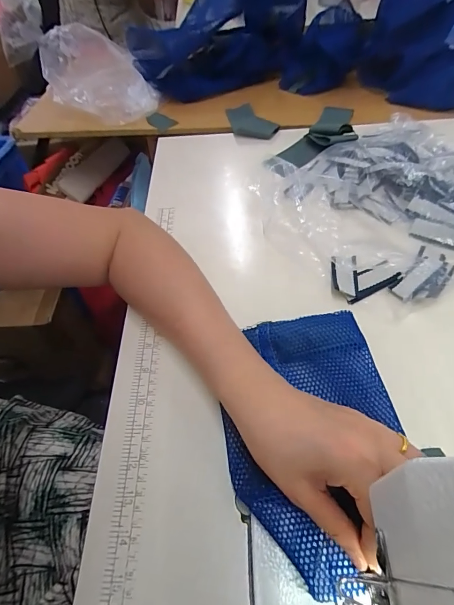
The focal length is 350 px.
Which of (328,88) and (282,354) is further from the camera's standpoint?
(328,88)

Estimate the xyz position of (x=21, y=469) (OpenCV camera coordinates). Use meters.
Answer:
(-0.236, 0.191, 0.407)

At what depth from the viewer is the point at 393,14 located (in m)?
0.653

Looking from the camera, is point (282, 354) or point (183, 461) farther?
point (282, 354)

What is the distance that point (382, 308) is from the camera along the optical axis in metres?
0.354

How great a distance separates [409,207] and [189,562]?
411 millimetres

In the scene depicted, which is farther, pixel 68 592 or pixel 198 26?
pixel 198 26

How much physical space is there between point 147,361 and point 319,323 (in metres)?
0.166

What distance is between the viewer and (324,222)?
41.4cm

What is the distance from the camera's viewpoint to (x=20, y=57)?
0.828 m

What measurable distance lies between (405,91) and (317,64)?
0.526 feet

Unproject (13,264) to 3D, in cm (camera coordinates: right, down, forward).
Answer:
(-17.0, -3.0, 28.3)

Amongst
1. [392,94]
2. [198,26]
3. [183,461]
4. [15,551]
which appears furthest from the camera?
[198,26]

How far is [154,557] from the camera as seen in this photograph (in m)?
0.252

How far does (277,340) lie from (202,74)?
0.564 m

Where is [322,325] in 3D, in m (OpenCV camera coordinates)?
(0.086, 0.020, 0.320)

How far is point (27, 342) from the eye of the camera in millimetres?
739

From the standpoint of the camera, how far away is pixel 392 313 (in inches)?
13.72

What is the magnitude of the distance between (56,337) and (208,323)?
576mm

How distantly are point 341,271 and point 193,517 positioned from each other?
256mm

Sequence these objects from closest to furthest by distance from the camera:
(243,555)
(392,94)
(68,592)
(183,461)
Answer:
(243,555) < (183,461) < (68,592) < (392,94)

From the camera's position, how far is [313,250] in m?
0.401

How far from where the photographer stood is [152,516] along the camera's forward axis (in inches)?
10.51
